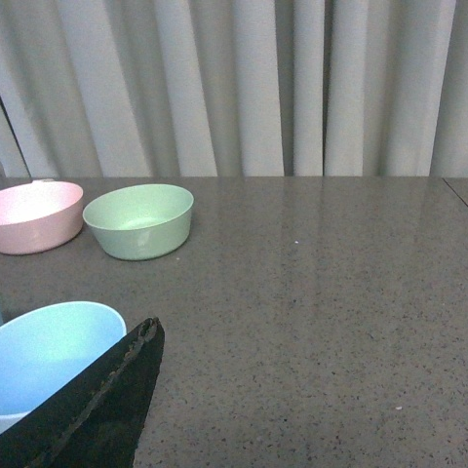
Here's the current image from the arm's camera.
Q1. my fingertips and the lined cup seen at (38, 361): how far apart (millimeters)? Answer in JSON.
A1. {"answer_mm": 204}

